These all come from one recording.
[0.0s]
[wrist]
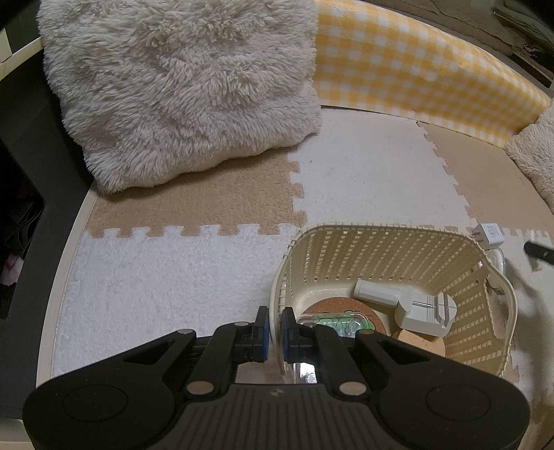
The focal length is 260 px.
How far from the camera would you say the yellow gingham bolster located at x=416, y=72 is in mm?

335 mm.

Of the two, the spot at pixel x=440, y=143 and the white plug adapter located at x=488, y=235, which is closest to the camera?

The white plug adapter located at x=488, y=235.

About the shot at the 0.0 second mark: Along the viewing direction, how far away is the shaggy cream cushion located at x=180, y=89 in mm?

221 mm.

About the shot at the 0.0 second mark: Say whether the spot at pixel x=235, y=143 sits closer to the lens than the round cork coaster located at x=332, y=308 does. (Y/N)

N.

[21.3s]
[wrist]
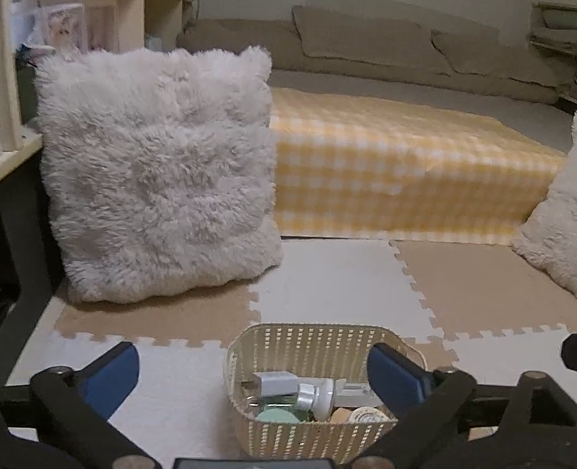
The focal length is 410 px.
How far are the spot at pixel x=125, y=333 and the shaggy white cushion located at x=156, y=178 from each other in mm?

220 mm.

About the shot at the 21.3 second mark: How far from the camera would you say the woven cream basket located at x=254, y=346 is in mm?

448 mm.

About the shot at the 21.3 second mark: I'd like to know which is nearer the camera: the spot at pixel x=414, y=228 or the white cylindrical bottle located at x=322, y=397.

The white cylindrical bottle located at x=322, y=397.

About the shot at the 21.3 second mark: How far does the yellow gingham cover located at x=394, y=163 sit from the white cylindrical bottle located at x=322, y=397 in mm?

464 mm.

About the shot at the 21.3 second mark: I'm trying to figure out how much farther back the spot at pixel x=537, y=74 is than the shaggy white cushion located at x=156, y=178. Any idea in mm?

1288 mm.

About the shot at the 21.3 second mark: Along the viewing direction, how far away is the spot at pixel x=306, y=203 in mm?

758 mm.

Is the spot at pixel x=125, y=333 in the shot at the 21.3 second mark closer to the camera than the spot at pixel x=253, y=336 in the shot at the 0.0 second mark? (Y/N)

N.

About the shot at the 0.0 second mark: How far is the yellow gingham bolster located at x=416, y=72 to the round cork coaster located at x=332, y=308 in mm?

443 mm.

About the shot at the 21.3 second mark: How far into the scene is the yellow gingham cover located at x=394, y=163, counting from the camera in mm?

717 mm.

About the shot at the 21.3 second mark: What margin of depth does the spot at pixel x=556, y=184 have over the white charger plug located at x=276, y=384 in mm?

313 mm.

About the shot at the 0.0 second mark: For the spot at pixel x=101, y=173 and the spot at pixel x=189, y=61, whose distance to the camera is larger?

The spot at pixel x=101, y=173.

